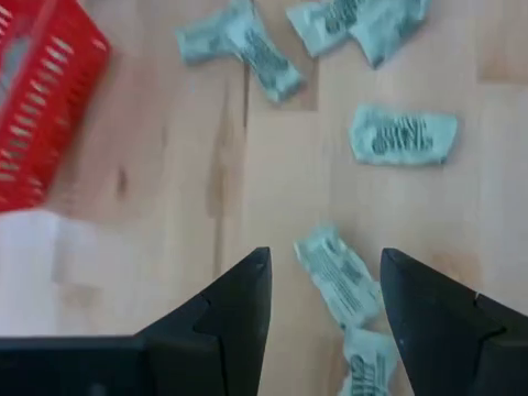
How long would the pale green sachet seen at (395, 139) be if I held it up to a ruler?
Approximately 2.1 inches
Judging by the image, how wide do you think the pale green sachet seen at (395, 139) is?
Approximately 1.1 inches
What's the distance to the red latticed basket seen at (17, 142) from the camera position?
Approximately 7.9 inches
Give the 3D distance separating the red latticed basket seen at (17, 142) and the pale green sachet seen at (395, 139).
Approximately 8.4 inches
